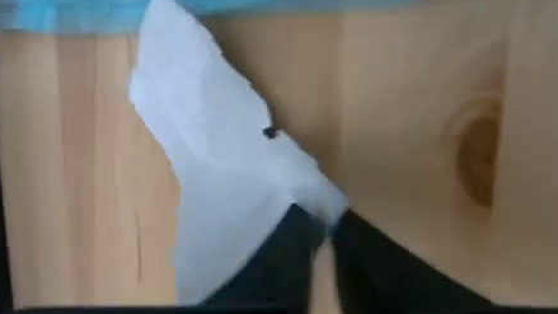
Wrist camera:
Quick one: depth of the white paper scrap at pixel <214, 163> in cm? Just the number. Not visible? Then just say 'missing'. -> 14.1
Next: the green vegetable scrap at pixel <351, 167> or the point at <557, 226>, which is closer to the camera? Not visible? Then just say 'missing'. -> missing
